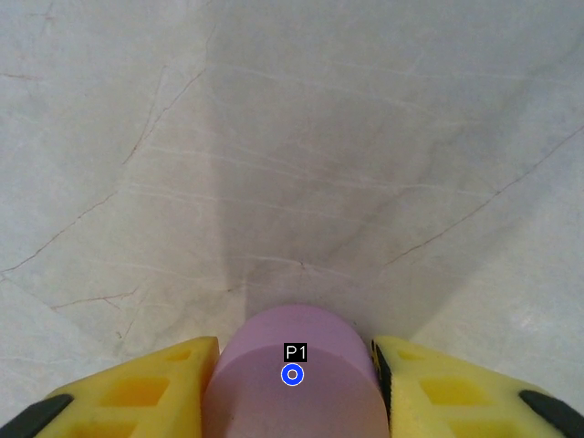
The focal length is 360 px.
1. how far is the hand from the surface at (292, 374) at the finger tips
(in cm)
2.2 centimetres
